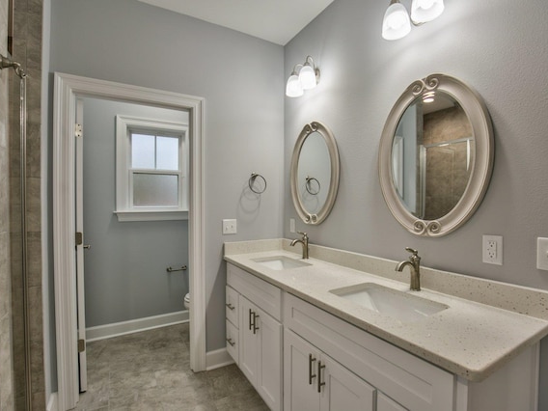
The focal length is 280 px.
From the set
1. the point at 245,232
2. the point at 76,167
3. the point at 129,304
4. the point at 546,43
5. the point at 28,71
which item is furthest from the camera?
the point at 129,304

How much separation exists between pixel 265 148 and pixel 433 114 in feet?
4.63

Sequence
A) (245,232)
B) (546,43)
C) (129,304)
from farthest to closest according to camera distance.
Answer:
(129,304)
(245,232)
(546,43)

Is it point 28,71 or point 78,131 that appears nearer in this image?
point 28,71

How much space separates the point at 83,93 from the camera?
6.12ft

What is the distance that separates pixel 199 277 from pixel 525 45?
2263mm

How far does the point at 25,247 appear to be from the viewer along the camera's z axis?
4.45 feet

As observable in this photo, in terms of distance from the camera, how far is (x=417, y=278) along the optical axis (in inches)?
53.9

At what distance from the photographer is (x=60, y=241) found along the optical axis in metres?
1.80

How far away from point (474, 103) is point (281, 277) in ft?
4.08

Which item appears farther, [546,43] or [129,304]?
[129,304]

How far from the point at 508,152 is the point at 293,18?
1.81 meters

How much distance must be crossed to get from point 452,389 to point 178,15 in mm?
2655

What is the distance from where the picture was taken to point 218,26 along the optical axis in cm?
229

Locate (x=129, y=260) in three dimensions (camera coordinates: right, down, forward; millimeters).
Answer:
(-1463, 565, 2915)

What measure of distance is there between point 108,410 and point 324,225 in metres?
1.85

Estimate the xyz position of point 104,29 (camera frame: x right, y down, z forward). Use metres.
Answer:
(-1.13, -1.18, 1.93)

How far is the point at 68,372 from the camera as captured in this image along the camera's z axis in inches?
72.6

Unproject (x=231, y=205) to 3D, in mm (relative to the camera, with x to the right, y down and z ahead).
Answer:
(-353, 5, 2356)

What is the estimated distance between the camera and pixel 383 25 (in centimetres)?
143

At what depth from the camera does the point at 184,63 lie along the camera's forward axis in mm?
2183

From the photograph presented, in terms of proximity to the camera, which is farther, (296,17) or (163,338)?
(163,338)

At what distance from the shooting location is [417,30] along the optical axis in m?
1.46
